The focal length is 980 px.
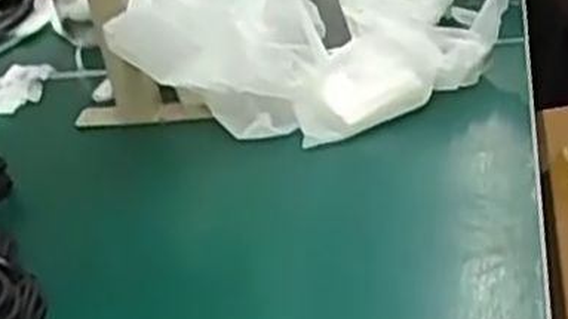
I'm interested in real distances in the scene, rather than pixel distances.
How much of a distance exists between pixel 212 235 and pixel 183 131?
12.1 cm

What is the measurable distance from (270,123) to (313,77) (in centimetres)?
5.0

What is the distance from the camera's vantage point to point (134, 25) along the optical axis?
2.446 feet

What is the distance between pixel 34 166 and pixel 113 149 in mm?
63

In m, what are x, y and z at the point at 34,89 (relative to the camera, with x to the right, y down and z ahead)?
(-0.228, -0.064, 0.909)

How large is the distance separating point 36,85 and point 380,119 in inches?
13.53

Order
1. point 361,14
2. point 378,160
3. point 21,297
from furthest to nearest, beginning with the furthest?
point 361,14 > point 378,160 > point 21,297

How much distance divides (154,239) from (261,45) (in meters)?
0.177

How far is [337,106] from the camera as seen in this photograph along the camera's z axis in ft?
2.494

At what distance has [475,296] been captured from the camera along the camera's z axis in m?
0.579

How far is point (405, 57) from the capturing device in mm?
762

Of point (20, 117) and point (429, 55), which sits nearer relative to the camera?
point (429, 55)

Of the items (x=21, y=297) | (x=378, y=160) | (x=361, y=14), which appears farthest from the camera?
(x=361, y=14)

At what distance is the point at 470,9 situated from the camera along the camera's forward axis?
870 mm

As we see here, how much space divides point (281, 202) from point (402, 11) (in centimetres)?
19.9

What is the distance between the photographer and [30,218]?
0.763 m

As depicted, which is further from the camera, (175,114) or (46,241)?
(175,114)

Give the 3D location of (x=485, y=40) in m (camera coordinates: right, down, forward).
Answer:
(0.164, -0.097, 0.790)

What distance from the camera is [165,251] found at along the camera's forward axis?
725mm

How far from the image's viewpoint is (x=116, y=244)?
736 millimetres

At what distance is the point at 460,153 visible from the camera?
28.76 inches

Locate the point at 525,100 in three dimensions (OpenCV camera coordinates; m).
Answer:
(0.192, -0.047, 0.769)

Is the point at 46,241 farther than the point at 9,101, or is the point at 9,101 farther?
the point at 9,101
